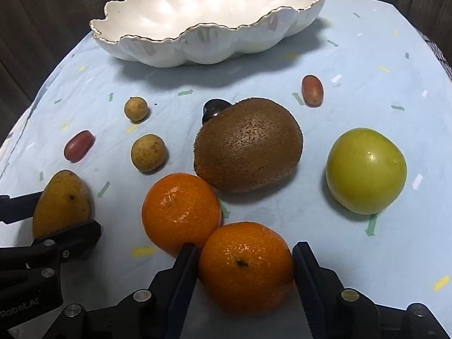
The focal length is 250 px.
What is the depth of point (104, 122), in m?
0.204
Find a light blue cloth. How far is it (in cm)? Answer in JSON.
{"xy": [437, 248], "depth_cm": 11.9}
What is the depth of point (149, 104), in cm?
20.9
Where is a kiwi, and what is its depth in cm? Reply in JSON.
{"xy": [251, 146], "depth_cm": 12.0}
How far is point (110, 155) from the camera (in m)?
0.183
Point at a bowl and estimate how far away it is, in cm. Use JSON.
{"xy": [206, 15], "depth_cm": 28.3}
